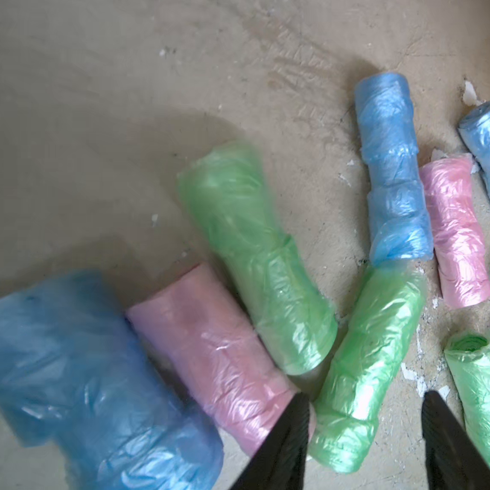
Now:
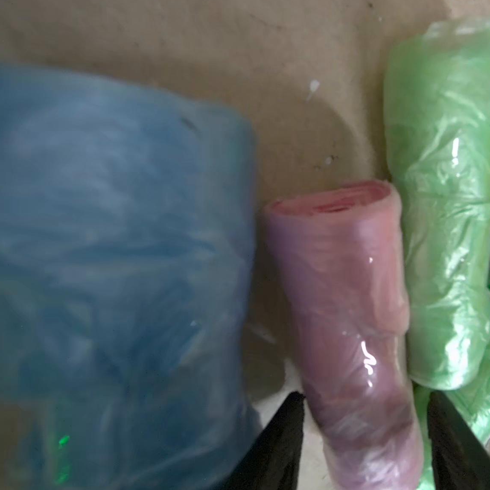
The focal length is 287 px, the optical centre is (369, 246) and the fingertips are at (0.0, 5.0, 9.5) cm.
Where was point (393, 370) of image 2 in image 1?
[254, 364]
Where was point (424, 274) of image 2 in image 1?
[253, 301]
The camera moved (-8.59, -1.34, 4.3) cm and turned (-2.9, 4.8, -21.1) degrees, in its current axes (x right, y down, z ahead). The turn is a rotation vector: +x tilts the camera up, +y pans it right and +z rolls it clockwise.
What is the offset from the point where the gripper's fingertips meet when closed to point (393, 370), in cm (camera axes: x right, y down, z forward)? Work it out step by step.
Same point in image 1: (254, 364)
Lens distortion: small
With the camera's turn undone = (254, 364) rotated by (2.9, -4.8, 21.1) degrees = (194, 298)
Disparity in x = 194 - 393 = -199 px
Pixels from centre = 194 - 369 = -175 px
Depth = (focal length * move right - pixels from centre * move ahead) / disparity = (287 * (-8.59) - (-175) * 4.3) / (-199) = (-2465.33 - (-752.5)) / (-199) = -1712.83 / (-199) = 8.6 cm
Right of the camera ~ 0.7 cm
Down from the camera ~ 3.5 cm
From the fingertips = (right, down, depth) - fingertips = (0.7, 3.5, 8.6) - (0.0, 5.0, 9.5) = (0.7, -1.5, -0.9) cm
Is that point where the fingertips would close? maybe
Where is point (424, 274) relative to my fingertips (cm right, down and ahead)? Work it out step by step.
Same point in image 1: (253, 301)
Lens distortion: small
With the camera's turn undone = (253, 301) rotated by (2.9, -4.8, 21.1) degrees = (215, 237)
Disparity in x = 215 - 424 = -209 px
Pixels from centre = 215 - 369 = -154 px
Depth = (focal length * move right - pixels from centre * move ahead) / disparity = (287 * (-8.59) - (-154) * 4.3) / (-209) = (-2465.33 - (-662.2)) / (-209) = -1803.13 / (-209) = 8.6 cm
Right of the camera = (x - centre x) * depth / focal length = (424 - 369) * 8.6 / 287 = 1.6 cm
Down from the camera = (y - centre y) * depth / focal length = (274 - 246) * 8.6 / 287 = 0.8 cm
From the fingertips = (right, down, depth) - fingertips = (1.6, 0.8, 8.6) - (0.0, 5.0, 9.5) = (1.6, -4.2, -0.9) cm
Is that point where the fingertips would close? no
